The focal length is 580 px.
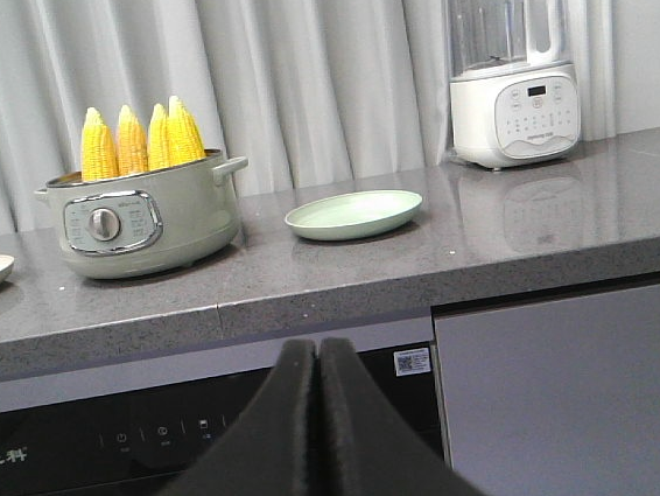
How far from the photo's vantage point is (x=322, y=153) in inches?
48.04

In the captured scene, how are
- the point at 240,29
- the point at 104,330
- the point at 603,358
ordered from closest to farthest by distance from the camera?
1. the point at 104,330
2. the point at 603,358
3. the point at 240,29

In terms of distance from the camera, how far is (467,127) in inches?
42.42

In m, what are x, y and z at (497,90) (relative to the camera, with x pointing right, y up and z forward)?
(0.285, 0.269, 0.989)

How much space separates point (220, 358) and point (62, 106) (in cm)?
78.3

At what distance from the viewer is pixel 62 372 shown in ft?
2.092

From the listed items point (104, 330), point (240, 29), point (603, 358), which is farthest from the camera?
point (240, 29)

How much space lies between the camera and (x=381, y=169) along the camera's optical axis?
4.048 feet

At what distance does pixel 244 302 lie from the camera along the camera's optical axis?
0.614 meters

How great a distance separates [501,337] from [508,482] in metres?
0.191

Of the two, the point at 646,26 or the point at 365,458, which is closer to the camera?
the point at 365,458

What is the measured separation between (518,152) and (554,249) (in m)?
0.439

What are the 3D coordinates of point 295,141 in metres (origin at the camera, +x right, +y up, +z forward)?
(-0.073, 0.226, 1.224)

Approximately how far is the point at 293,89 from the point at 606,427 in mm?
840

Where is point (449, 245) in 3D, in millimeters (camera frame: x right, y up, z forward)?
(142, 3, 689)

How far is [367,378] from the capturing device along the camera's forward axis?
9.8 cm

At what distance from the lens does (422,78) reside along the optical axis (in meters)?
1.188

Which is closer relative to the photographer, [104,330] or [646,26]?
[104,330]

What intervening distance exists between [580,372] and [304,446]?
661mm

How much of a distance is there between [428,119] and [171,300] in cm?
75.0

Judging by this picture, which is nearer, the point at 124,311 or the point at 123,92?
the point at 124,311

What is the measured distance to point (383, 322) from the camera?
64.1 centimetres

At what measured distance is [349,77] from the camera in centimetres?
118.6
